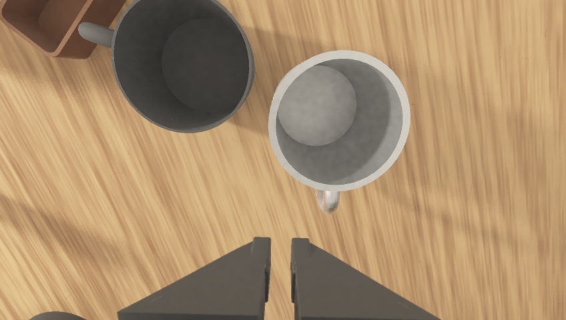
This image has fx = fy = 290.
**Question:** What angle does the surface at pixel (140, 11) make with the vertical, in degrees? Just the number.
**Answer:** 1

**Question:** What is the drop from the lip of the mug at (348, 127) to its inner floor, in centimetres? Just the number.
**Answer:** 8.8

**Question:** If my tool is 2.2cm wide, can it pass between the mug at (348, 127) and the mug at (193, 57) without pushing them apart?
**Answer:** No

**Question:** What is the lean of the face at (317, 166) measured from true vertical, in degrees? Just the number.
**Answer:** 0

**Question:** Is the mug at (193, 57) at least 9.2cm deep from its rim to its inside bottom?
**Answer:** No

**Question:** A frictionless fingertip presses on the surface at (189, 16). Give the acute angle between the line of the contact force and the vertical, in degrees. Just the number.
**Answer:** 82

